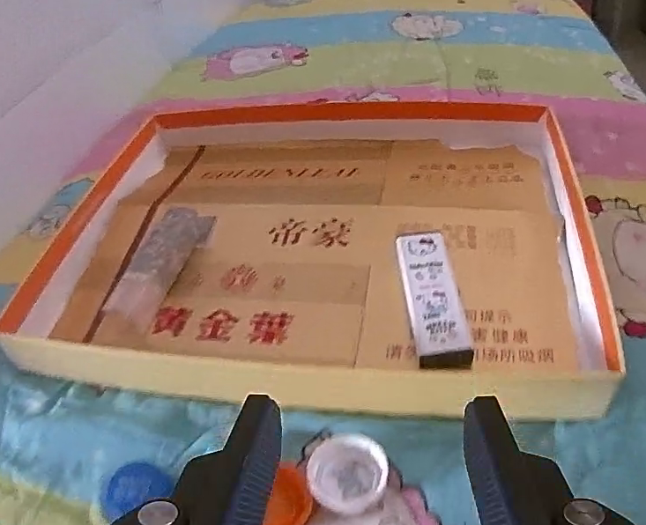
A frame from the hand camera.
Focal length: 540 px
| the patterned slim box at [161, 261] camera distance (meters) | 0.288 |
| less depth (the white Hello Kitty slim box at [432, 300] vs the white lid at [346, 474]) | white lid |
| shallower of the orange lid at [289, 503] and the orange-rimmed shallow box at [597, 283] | orange lid |
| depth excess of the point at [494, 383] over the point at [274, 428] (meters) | 0.078 |
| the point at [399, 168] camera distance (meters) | 0.355 |
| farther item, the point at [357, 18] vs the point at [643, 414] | point at [357, 18] |
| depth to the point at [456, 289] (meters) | 0.251 |
